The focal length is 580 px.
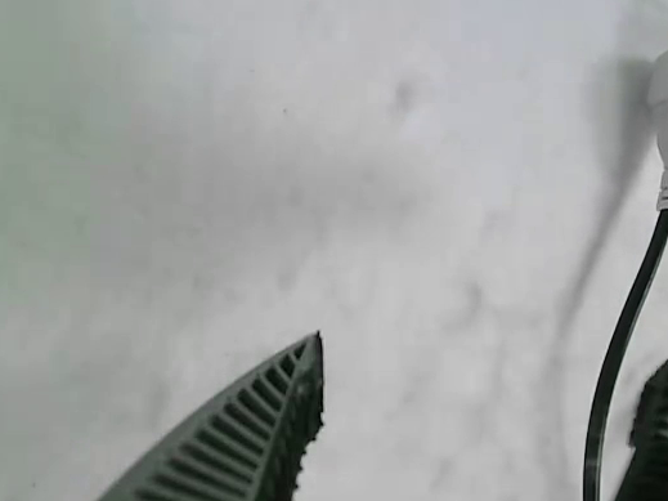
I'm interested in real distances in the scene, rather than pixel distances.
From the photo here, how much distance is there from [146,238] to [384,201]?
73 millimetres

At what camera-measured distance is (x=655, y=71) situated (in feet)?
0.64

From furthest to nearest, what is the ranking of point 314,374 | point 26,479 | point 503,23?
point 503,23 → point 26,479 → point 314,374

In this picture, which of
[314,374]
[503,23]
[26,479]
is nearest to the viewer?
[314,374]

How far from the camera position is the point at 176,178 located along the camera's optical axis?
17.6 centimetres

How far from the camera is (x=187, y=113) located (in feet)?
0.59

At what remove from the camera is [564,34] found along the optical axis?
0.653 feet

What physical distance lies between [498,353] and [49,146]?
0.15 m

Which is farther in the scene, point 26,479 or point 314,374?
point 26,479

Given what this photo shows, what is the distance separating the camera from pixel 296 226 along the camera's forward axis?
7.03 inches

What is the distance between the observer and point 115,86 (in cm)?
17.7

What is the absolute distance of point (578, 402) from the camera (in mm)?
183

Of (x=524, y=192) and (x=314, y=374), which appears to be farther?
(x=524, y=192)

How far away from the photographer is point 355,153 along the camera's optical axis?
0.18 meters

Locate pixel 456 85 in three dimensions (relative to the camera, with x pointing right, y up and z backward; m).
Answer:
(0.041, 0.055, -0.191)

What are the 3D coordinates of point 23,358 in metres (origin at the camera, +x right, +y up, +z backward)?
(-0.085, -0.030, -0.165)

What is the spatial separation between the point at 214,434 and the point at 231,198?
0.10m

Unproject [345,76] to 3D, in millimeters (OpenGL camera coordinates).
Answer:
(4, 56, -187)

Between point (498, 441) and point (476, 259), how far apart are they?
0.185 feet

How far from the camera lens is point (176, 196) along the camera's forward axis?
0.17 meters

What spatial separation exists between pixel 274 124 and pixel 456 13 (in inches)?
2.88
